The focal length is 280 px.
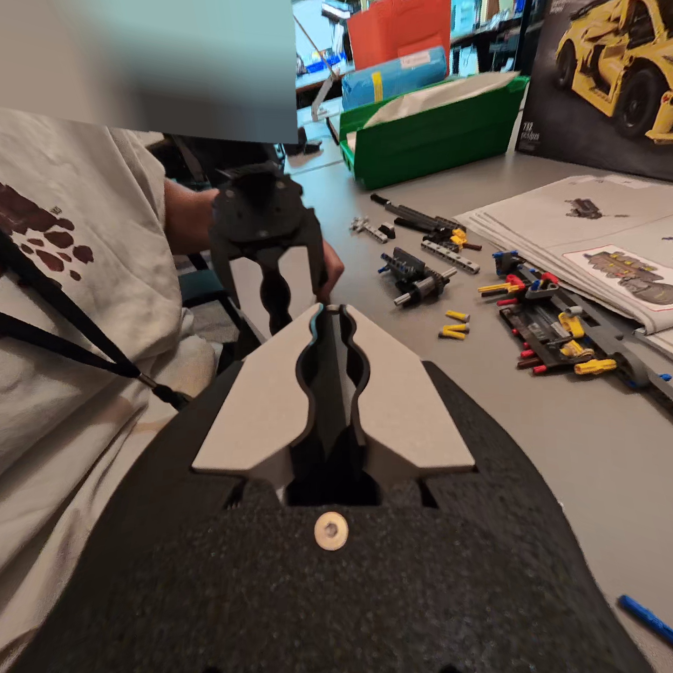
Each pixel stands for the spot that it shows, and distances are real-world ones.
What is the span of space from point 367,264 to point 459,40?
153.3 cm

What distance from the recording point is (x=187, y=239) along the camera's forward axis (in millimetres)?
385

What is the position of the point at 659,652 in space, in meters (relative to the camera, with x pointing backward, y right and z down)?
(-0.117, 0.134, 0.131)

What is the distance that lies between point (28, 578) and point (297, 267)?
0.866 ft

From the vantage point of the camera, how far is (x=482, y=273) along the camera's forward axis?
30.6 cm

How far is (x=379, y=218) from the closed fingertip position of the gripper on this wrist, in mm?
353

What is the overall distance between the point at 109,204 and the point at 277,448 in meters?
0.314

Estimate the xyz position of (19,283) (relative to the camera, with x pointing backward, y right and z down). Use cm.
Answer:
(-17.4, -19.5, -3.3)

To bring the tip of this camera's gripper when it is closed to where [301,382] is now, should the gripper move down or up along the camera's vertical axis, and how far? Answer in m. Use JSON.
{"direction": "down", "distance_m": 0.029}

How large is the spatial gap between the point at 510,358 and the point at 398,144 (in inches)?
16.71

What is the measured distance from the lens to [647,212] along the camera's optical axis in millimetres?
304

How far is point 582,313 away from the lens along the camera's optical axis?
9.26 inches

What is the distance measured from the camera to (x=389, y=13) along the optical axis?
3.339 feet

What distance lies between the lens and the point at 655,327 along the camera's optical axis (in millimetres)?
206

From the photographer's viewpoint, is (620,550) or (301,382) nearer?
(301,382)

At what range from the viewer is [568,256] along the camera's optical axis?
0.281m

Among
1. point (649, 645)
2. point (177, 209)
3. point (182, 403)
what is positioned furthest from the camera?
point (177, 209)

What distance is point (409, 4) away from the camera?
1.007 metres

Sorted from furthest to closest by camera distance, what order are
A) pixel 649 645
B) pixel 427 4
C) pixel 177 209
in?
pixel 427 4, pixel 177 209, pixel 649 645

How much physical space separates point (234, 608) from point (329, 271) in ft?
0.814

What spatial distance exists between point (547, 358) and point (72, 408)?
0.346m

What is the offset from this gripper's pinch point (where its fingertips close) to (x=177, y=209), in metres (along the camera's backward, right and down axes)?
(-0.210, -0.203, -0.148)

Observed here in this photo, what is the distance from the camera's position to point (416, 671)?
0.119ft

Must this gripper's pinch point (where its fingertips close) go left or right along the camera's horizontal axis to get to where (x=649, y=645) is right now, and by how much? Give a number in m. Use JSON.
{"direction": "right", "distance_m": 0.133}

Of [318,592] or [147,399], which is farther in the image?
[147,399]

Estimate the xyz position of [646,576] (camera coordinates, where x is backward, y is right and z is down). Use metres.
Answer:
(-0.132, 0.145, 0.112)

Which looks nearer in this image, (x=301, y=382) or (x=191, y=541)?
(x=191, y=541)
